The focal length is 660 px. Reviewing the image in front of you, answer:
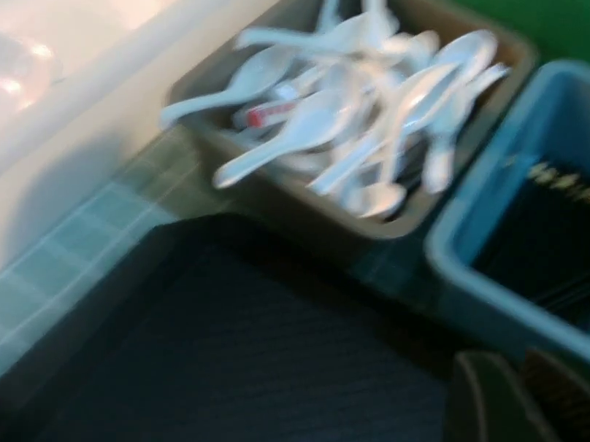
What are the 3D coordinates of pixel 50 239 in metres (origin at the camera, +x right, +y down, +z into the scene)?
(-0.203, 0.015, 0.543)

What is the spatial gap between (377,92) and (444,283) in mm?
186

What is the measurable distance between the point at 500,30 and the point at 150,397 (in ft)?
1.529

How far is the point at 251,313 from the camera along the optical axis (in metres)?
0.518

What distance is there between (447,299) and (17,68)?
0.385 m

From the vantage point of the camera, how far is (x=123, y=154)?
0.586 m

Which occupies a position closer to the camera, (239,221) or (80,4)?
(239,221)

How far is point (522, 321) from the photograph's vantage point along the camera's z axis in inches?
17.73

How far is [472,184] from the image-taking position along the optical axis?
0.516m

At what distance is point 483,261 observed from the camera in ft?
1.881

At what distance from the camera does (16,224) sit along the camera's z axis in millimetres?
489

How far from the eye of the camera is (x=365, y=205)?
51.6 cm

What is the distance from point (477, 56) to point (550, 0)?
82 mm

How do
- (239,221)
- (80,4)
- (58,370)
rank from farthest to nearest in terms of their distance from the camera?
(80,4) > (239,221) > (58,370)

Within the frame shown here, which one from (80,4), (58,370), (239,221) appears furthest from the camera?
(80,4)

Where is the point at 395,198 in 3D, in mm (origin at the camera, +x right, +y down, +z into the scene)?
(75, -17, 501)

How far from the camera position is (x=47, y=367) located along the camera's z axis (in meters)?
0.443

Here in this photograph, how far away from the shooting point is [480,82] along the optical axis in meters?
0.599

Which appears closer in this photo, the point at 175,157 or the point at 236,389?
the point at 236,389

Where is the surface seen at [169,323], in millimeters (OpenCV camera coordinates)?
(-96, 78, 501)

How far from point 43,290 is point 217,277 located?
0.136m

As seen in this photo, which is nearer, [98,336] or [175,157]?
[98,336]

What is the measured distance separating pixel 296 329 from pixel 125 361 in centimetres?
13.2
